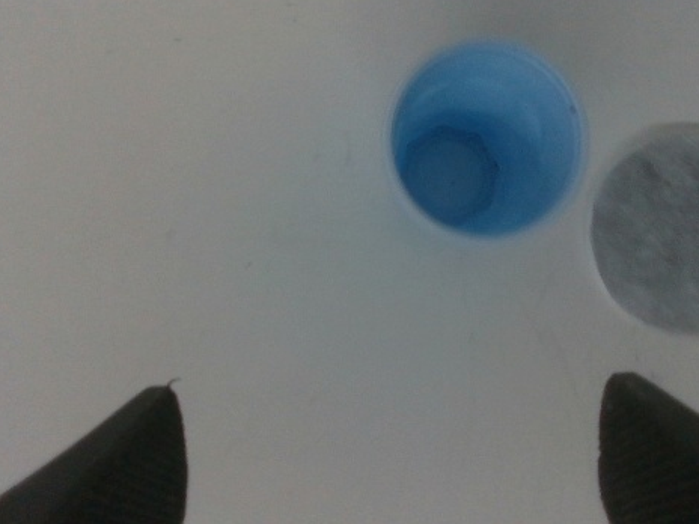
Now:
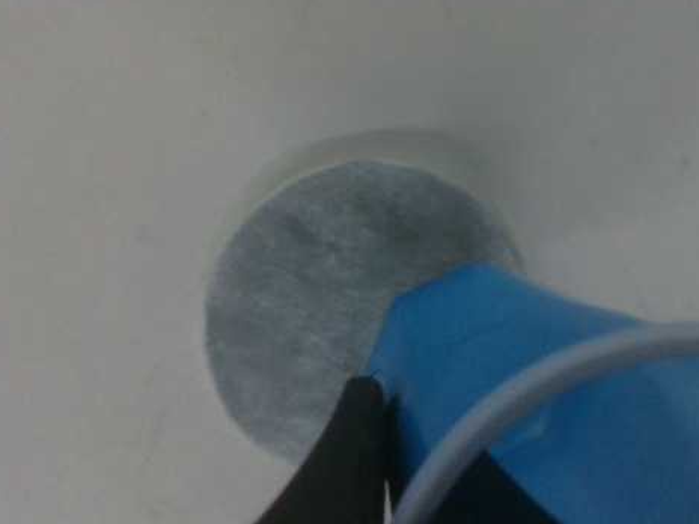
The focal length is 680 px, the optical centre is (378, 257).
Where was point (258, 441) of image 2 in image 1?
[609, 298]
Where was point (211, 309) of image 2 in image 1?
[593, 213]
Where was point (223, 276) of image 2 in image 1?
[603, 195]
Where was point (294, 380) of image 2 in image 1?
[636, 263]
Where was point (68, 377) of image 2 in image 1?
[504, 243]
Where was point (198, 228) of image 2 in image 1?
[588, 168]
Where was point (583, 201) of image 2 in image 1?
out of view
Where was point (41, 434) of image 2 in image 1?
[483, 274]
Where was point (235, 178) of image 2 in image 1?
[613, 144]
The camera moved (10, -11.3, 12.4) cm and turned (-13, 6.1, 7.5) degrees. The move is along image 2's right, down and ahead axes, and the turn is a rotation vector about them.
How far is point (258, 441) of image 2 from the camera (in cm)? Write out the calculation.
Match in image 1: (609, 298)
Lens distortion: small
Corrected for the turn = (609, 298) rotated by (13, -6.1, -7.5) degrees = (527, 118)
Disparity in y = 118 - 441 = -323 px
Pixels from centre = 118 - 257 = -139 px
Depth = (focal length × move down - pixels from centre × move ahead) / disparity = (680 × (-11.3) - (-139) × 12.4) / (-323) = (-7684 - (-1723.6)) / (-323) = -5960.4 / (-323) = 18.5 cm
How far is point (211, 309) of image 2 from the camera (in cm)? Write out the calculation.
Match in image 1: (593, 213)
Lens distortion: small
Corrected for the turn = (593, 213) rotated by (13, -6.1, -7.5) degrees = (506, 33)
Disparity in x = 506 - 211 = 295 px
Pixels from centre = 506 - 378 = 128 px
Depth = (focal length × move right - pixels from centre × move ahead) / disparity = (680 × 10 - 128 × 12.4) / 295 = (6800 - 1587.2) / 295 = 5212.8 / 295 = 17.7 cm
